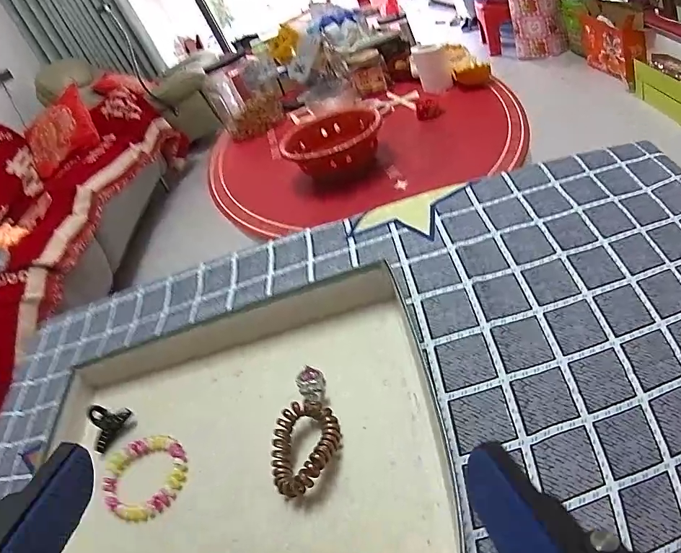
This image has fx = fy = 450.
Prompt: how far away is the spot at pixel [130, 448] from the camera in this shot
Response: 28.1 centimetres

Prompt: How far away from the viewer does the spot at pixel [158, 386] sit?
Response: 33.0 centimetres

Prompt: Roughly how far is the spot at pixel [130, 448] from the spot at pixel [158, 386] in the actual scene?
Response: 6.2 centimetres

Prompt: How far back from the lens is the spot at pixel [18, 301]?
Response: 92.7 centimetres

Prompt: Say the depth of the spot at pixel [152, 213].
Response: 204.0 centimetres

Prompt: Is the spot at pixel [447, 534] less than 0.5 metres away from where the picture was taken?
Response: yes

